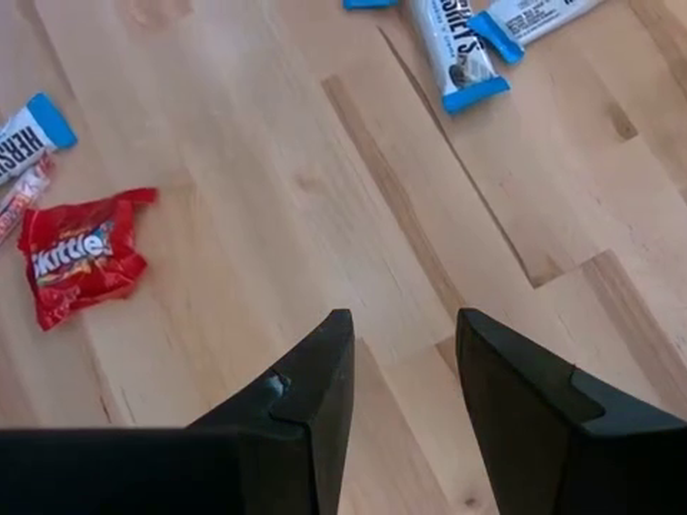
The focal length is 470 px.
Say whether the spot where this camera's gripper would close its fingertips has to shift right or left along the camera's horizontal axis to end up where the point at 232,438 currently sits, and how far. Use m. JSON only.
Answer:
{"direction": "left", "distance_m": 0.025}

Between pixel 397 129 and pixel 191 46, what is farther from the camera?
pixel 191 46

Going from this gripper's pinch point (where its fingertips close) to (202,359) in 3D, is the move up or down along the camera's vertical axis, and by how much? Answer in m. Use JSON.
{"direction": "down", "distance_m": 0.036}

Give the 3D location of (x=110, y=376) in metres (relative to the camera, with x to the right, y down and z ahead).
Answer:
(-0.124, 0.064, 0.258)

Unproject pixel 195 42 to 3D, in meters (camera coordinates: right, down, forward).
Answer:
(-0.086, -0.126, 0.275)

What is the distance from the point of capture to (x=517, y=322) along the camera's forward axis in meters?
0.227

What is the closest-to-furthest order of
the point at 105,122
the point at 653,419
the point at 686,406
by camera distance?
the point at 653,419, the point at 686,406, the point at 105,122

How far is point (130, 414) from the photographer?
253 millimetres

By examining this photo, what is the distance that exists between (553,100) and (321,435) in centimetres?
23.2

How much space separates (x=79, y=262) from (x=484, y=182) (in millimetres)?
216

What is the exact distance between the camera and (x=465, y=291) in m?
0.233

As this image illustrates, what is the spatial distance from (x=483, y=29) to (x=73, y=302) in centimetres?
26.0

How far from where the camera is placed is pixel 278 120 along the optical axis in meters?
0.261

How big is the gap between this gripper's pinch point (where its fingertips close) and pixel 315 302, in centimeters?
14.0

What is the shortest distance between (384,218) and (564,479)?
7.53 inches

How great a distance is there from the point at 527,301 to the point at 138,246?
0.689 ft

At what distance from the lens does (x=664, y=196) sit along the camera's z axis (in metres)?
0.222

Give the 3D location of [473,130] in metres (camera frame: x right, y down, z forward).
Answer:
(0.069, -0.067, 0.242)

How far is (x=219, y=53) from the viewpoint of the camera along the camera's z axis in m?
0.272

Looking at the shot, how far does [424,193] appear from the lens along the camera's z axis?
0.242 m

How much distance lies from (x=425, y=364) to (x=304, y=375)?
169 mm

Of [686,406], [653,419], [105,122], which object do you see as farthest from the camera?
[105,122]

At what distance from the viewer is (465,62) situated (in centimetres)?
23.8

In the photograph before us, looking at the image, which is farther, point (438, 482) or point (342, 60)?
point (342, 60)

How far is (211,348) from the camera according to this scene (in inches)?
9.86

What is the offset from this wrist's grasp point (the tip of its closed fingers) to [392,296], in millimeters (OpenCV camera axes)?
(9, 2, 130)

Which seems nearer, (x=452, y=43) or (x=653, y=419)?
(x=653, y=419)
